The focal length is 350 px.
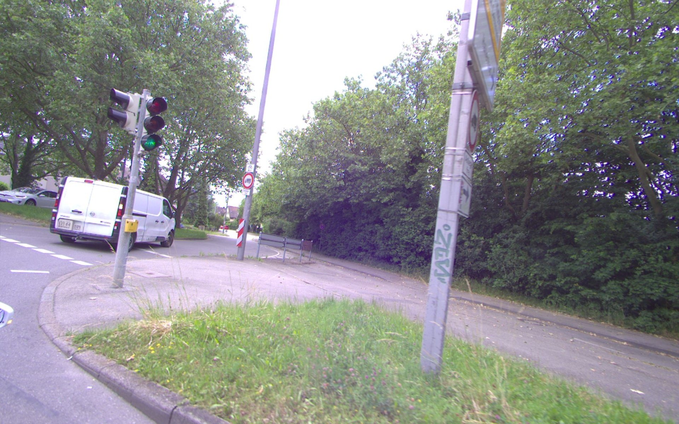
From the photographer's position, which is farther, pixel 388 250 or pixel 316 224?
pixel 316 224

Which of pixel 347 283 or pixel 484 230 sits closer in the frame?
pixel 347 283

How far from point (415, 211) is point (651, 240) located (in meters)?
10.9

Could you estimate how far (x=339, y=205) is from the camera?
25854 mm

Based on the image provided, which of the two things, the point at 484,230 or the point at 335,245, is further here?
the point at 335,245

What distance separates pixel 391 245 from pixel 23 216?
18.1 meters

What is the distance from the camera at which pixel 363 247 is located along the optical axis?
23.6m

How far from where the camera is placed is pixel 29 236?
10.3m

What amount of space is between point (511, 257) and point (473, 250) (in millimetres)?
2028

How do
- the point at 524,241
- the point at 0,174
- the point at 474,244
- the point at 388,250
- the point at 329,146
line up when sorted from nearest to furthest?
the point at 524,241, the point at 474,244, the point at 388,250, the point at 329,146, the point at 0,174

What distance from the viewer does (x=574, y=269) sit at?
42.4 ft

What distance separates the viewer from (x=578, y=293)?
12.7 meters

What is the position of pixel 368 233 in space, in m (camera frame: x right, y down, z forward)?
(1.84, 0.78, 23.16)

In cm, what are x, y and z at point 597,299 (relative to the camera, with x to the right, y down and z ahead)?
(899, 264, 1225)

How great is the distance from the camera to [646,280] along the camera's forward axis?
424 inches

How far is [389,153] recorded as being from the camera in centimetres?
1886

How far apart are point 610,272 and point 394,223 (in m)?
11.1

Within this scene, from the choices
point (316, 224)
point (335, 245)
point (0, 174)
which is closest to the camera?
point (335, 245)

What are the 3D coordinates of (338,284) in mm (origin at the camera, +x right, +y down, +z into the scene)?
(-86, 2077, 11833)

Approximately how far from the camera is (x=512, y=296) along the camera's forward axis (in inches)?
565

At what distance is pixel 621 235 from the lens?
11542 mm

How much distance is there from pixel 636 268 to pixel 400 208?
37.3 feet

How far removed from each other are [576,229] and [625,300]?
2676 millimetres
